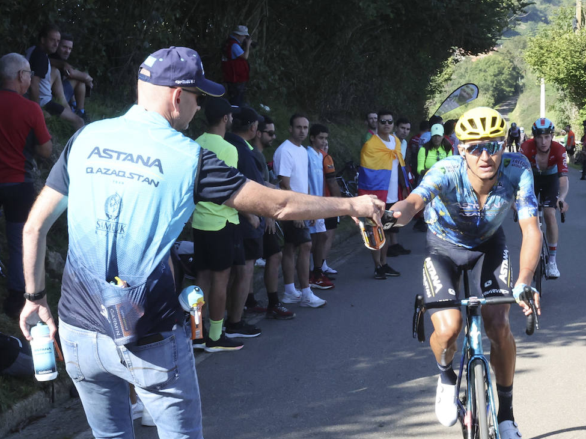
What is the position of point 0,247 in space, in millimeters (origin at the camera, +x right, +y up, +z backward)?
(-2819, -269, -8069)

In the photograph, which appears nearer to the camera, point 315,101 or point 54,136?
point 54,136

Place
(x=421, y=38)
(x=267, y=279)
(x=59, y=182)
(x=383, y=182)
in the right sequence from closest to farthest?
(x=59, y=182) < (x=267, y=279) < (x=383, y=182) < (x=421, y=38)

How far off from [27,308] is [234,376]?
11.0 feet

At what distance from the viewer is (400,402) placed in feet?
19.5

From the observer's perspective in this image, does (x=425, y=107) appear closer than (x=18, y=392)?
No

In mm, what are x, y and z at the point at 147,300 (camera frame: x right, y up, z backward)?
(-553, -309, -3154)

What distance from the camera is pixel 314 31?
22.1 meters

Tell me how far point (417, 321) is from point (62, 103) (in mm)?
7493

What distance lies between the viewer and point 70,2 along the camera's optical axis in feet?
40.1

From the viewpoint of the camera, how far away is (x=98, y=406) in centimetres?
332

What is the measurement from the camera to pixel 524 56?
2306 inches

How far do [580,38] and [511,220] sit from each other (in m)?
39.2

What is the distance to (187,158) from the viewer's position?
3.10 meters

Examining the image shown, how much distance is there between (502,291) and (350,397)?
184cm

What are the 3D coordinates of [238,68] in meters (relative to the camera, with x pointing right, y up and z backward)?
(-0.99, 2.77, -15.26)

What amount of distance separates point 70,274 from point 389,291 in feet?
23.4

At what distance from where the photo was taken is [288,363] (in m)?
7.05

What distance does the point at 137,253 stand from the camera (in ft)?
10.2

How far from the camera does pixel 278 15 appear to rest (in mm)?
20400

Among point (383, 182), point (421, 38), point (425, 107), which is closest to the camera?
point (383, 182)

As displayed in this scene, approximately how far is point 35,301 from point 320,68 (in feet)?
66.5

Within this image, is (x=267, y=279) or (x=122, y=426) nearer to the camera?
(x=122, y=426)
